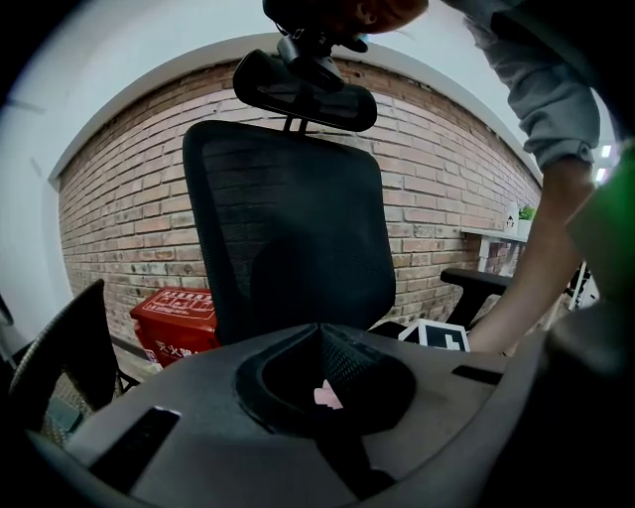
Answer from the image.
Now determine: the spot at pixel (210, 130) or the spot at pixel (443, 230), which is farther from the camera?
The spot at pixel (443, 230).
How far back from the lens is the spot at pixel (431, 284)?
Around 59.9 cm.
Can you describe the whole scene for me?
A black mesh-backed office chair with a headrest stands before a light reddish brick wall framed by white, with a red box bearing white writing on the left and part of another dark chair nearer the edge. A person in a grey-blue top with a rolled-up sleeve leans in from the upper right, reaching an arm down beside the chair. Dark grey parts of the camera's device fill the bottom of the view, and a white shelf with a green plant is by the wall on the right.
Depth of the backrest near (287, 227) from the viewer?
Around 31.1 cm.
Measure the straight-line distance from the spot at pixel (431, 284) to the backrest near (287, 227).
Around 70.2 cm.
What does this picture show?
A wide-angle view of a black office chair with a headrest in front of a brick wall, with a person leaning in from the right.
